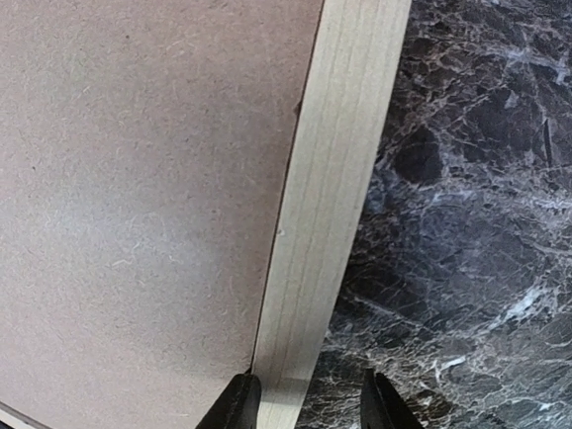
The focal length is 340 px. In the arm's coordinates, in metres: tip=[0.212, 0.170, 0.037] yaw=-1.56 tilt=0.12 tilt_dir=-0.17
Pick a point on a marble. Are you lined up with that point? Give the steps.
Marble: pixel (487, 295)
Going straight down, the gripper lands at: (308, 385)
Error right in the picture: about 0.068 m
Error up in the picture: about 0.014 m
Picture right, in the arm's axes = (cos(yaw), sin(yaw)) = (cos(-1.56), sin(-1.56)) = (0.011, -1.000)
Picture up, in the arm's axes = (-sin(yaw), cos(yaw)) = (1.000, 0.011)
Move = error right * picture right + error up * picture up = 0.068 * (0.011, -1.000) + 0.014 * (1.000, 0.011) = (0.015, -0.068) m
New position = tip + move = (0.212, 0.170) + (0.015, -0.068) = (0.227, 0.102) m
Length of the move = sqrt(0.015^2 + (-0.068)^2) = 0.070 m
Lined up (within 0.02 m)? 0.070 >= 0.02, so no
